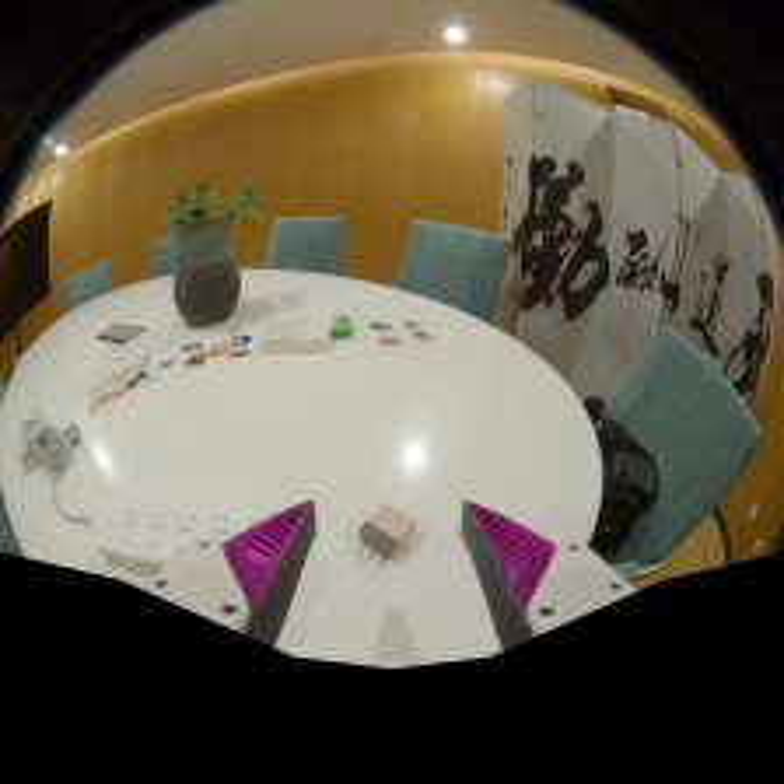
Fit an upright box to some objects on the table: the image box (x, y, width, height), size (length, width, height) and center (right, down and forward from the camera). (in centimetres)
1. beige power adapter: [360, 504, 56, 56], [4.1, 4.1, 3.2], [-0.3, 13.9, 28.2] cm

